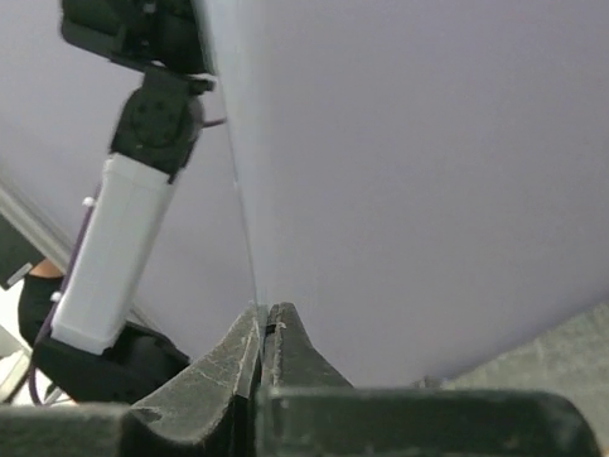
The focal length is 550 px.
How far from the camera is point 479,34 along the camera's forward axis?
64.0cm

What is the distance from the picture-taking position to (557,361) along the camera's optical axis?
70.1 centimetres

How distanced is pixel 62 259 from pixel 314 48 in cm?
48.2

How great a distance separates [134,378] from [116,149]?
0.202 meters

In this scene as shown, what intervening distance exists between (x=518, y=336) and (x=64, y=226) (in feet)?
2.253

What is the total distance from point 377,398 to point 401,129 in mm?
685

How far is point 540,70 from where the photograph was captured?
0.648 m

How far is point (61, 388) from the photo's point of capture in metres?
0.478

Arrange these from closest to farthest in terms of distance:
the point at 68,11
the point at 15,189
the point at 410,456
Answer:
the point at 410,456
the point at 68,11
the point at 15,189

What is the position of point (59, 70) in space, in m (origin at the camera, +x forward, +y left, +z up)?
(0.721, 0.325, 0.209)

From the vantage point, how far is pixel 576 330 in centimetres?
72.2

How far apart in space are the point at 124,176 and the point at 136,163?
15mm

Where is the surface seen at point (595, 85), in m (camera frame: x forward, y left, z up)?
(0.646, -0.339, 0.167)

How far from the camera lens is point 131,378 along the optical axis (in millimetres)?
482

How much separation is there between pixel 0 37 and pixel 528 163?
703mm

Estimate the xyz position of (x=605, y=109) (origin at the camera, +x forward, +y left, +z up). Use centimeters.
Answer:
(65.6, -35.7, 14.1)

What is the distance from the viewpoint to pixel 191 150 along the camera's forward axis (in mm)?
450

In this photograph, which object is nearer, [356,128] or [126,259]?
[126,259]

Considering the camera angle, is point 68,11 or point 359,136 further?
point 359,136

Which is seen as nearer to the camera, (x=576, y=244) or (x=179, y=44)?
(x=179, y=44)

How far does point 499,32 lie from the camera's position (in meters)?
0.636

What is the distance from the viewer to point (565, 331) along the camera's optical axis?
73.6 centimetres

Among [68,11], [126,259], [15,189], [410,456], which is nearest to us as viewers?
[410,456]
